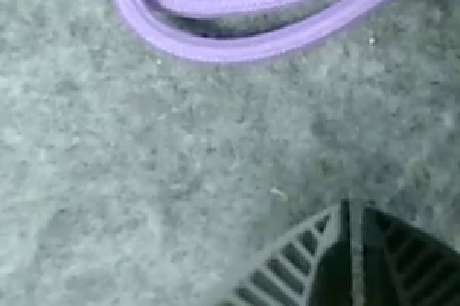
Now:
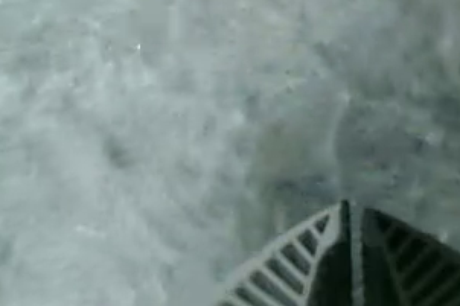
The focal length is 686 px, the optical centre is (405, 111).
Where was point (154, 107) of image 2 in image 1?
[371, 97]
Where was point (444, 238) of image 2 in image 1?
out of view
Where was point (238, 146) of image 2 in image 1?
[436, 159]
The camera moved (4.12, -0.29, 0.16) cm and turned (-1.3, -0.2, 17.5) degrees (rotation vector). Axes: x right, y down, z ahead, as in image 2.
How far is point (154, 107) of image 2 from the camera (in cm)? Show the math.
In image 1: (371, 97)
Lens distortion: small
With the camera's turn undone = (371, 97) rotated by (1.3, 0.2, -17.5) degrees = (368, 92)
Parallax in x = 368 - 154 = 214 px
Pixels from centre = 368 - 405 = -37 px
Depth = (focal length * move right - pixels from centre * move ahead) / parallax = (686 * 4.12 - (-37) * 0.16) / 214 = (2826.32 - (-5.92)) / 214 = 2832.24 / 214 = 13.2 cm
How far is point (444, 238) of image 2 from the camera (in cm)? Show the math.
In image 1: out of view, so can't triangulate
Estimated depth: about 13.7 cm
